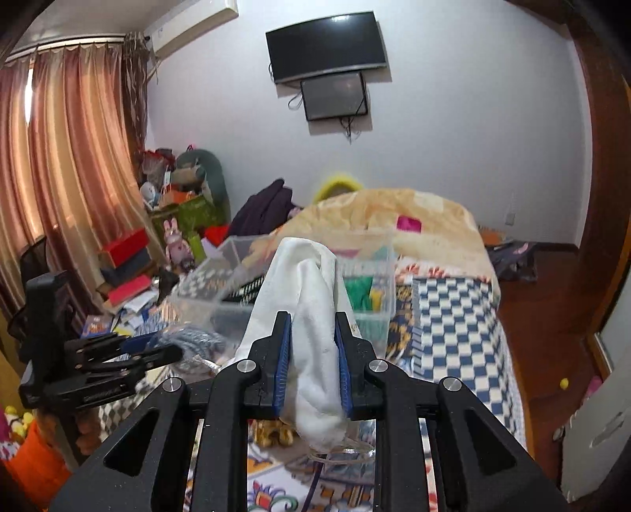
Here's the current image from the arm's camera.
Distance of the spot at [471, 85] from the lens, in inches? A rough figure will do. 38 in.
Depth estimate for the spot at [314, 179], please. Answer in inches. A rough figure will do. 64 in.
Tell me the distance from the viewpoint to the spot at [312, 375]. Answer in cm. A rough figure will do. 9 cm.
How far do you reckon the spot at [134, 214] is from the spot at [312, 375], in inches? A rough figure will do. 78 in.
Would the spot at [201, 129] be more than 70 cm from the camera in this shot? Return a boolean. True
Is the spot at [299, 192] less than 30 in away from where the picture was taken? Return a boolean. False
